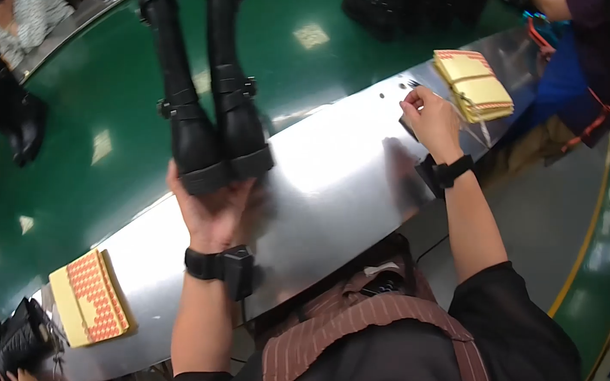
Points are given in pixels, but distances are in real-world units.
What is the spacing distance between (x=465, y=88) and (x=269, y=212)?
0.491 meters

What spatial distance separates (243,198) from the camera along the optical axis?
0.348 metres

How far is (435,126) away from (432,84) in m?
0.236

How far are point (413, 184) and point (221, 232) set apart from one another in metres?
0.345

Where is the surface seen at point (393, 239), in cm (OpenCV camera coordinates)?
(20.8, 11.5, 58.2)

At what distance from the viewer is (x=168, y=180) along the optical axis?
0.301 metres

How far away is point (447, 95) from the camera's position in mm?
494

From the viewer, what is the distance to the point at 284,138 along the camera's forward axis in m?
1.029

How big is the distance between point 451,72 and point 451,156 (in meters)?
0.311

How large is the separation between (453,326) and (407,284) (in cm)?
21.4

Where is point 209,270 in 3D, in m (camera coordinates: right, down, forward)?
(-0.117, 0.100, 0.300)

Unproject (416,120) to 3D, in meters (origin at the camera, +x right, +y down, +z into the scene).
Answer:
(0.165, -0.103, 0.356)

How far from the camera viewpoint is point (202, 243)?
30.2 cm

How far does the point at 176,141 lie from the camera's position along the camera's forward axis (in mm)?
269

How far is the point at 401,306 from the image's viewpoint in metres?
0.233

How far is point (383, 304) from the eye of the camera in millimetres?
247

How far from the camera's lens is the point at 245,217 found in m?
0.434
